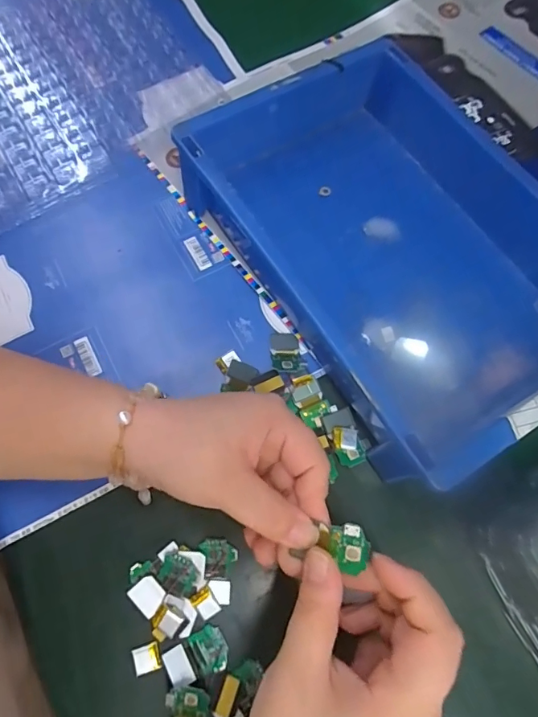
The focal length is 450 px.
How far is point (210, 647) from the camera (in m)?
0.280
